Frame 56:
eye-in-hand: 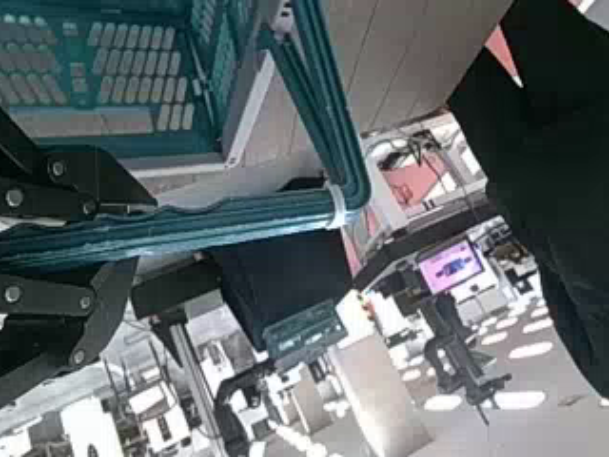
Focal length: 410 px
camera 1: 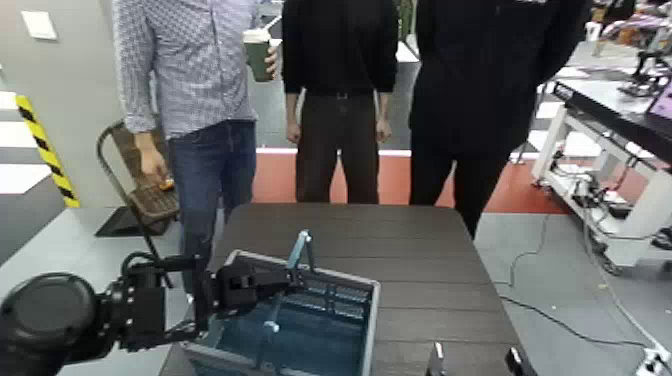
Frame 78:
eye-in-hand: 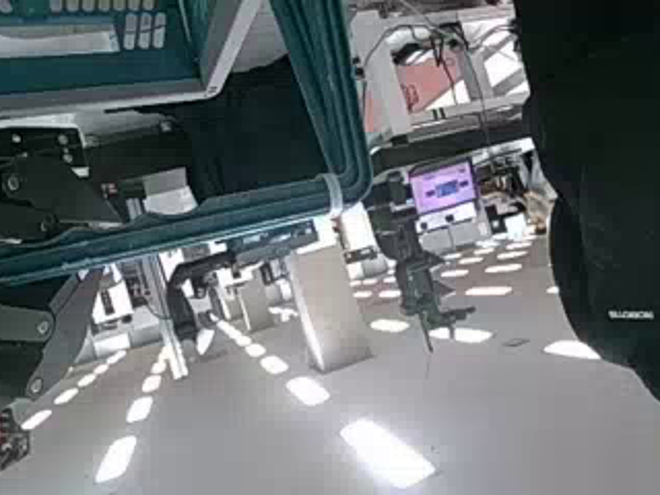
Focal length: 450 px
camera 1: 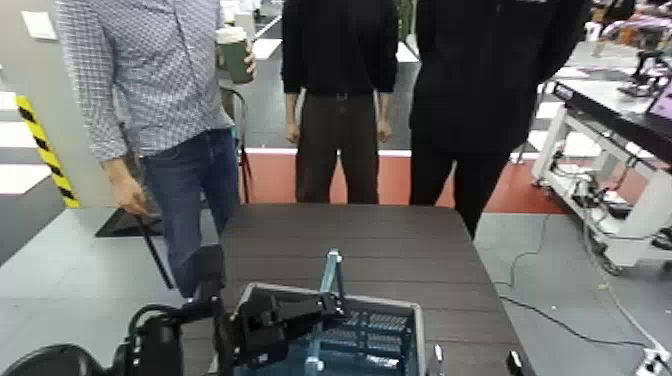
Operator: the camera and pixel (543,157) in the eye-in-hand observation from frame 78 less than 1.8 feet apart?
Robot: No.
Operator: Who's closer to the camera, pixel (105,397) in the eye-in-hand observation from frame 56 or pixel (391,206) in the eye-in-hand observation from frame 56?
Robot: The nearer one is pixel (391,206) in the eye-in-hand observation from frame 56.
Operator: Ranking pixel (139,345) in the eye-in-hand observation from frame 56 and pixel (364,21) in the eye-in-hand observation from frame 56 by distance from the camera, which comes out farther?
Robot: Pixel (139,345) in the eye-in-hand observation from frame 56, I'd say.
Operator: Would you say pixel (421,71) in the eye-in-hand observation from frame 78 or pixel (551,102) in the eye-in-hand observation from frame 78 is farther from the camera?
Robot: It would be pixel (421,71) in the eye-in-hand observation from frame 78.
